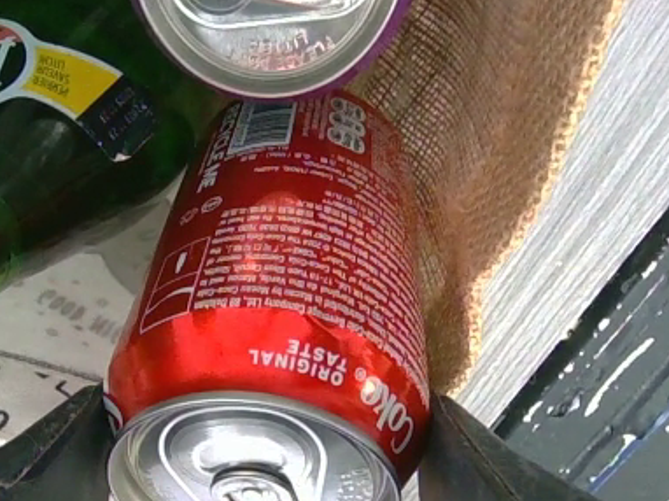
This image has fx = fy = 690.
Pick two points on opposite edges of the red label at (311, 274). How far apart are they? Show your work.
True size: about 5.4 cm
Opposite edges: (160, 243), (417, 296)
Size in the image = sqrt((417 - 160)^2 + (296 - 243)^2) = 262 px
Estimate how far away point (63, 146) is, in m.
0.13
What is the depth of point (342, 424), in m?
0.11
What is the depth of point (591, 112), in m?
0.26
